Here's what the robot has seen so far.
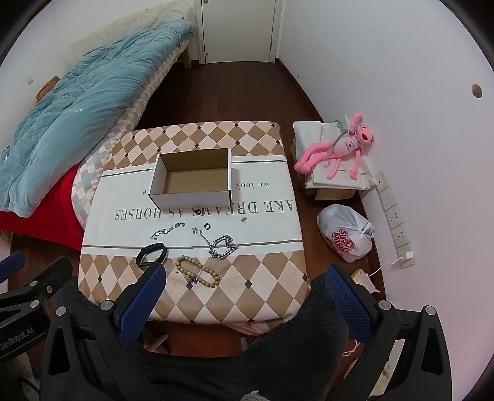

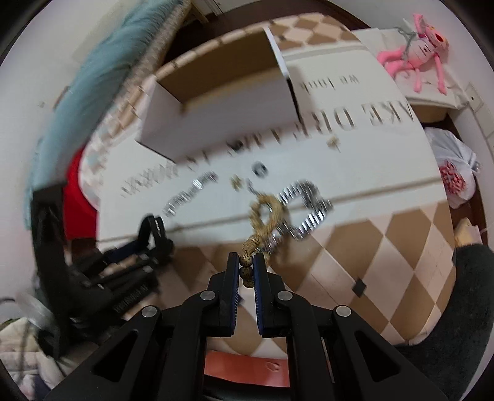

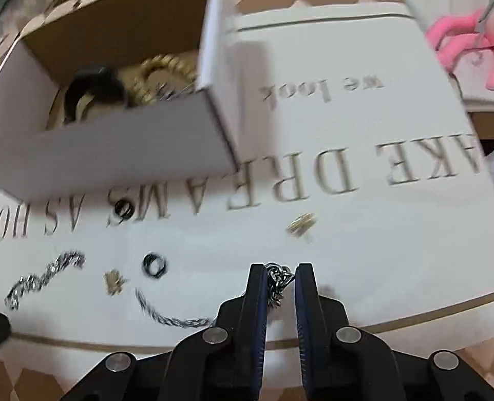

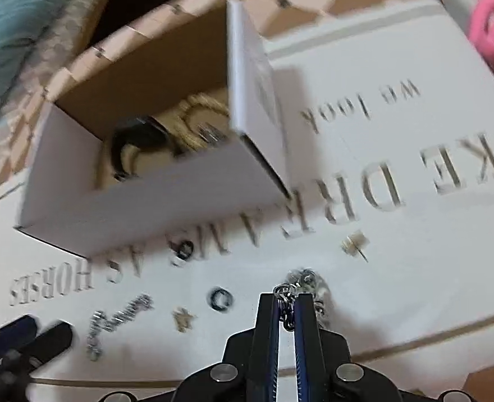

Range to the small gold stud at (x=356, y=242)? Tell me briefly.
About 177 millimeters from the camera.
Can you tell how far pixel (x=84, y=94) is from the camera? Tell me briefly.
256 millimeters.
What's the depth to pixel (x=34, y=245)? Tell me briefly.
Somewhere near 302 millimeters.
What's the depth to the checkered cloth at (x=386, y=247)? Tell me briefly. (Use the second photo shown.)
136 millimeters, roughly.
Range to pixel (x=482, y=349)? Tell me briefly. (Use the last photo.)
Approximately 127 millimeters.
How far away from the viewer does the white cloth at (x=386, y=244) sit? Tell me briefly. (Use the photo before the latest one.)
The camera is 151 millimeters from the white cloth at (x=386, y=244).
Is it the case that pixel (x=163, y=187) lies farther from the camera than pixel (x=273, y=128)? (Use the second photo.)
Yes
